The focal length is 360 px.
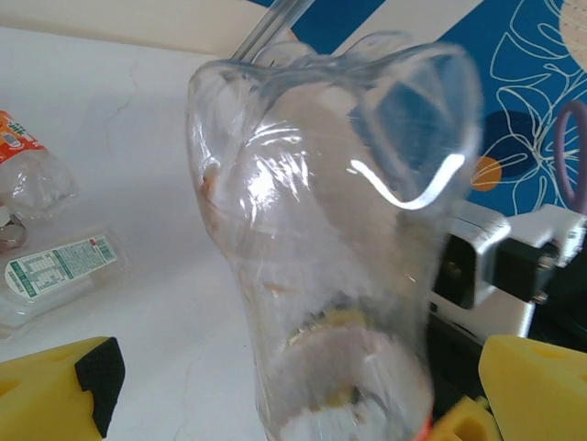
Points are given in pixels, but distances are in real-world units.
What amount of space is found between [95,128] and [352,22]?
47.9 centimetres

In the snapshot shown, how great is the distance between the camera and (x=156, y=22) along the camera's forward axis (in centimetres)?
54.4

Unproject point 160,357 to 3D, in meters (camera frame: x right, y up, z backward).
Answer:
(-0.129, -0.133, -0.347)

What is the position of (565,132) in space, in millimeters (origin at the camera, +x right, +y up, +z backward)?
(410, 132, -539)

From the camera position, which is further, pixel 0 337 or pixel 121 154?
pixel 121 154

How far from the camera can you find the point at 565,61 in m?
0.520

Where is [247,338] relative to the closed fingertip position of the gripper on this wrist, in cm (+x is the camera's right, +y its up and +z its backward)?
(-5.7, -10.6, -33.5)

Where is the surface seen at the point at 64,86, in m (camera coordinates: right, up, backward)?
(-0.272, 0.158, -0.423)

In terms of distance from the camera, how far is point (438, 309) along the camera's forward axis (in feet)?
0.617

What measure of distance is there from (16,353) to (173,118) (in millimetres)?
362

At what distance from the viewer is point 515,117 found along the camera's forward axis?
56.8 centimetres

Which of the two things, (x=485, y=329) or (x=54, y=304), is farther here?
(x=54, y=304)

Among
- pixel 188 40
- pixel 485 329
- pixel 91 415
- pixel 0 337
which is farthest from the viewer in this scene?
pixel 188 40

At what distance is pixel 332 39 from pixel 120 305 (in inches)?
23.11

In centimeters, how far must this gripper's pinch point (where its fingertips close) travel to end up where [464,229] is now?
8.9

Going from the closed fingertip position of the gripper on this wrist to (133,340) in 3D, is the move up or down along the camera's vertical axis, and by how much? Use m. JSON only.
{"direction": "down", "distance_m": 0.078}

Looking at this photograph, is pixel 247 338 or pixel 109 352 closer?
pixel 109 352

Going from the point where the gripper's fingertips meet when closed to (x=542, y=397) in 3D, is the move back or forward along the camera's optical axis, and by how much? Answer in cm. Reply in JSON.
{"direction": "back", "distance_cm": 2.3}

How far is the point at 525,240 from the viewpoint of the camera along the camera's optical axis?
0.464 feet

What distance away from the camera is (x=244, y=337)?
0.427 m

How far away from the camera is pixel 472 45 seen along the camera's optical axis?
0.571 m

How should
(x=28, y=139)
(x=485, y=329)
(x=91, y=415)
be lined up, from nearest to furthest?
(x=91, y=415) → (x=485, y=329) → (x=28, y=139)

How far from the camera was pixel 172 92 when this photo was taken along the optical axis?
0.560 metres

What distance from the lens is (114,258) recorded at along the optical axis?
304mm

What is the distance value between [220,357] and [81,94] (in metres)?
0.355

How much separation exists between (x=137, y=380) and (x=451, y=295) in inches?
11.33

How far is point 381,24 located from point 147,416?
0.666 meters
